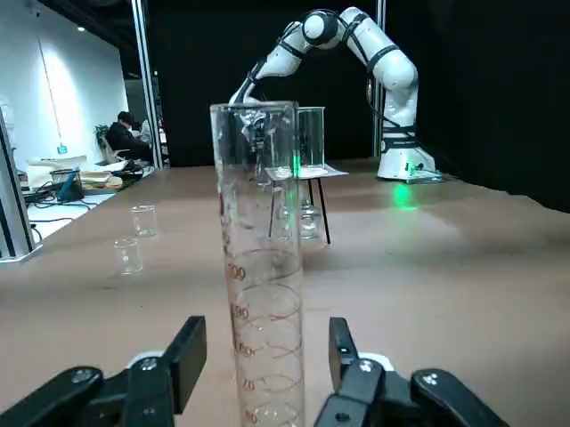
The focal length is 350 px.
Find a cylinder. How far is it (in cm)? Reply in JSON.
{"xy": [254, 135], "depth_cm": 11.6}
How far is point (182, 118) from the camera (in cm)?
169.1
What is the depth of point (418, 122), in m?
1.431
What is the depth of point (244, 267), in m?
0.129
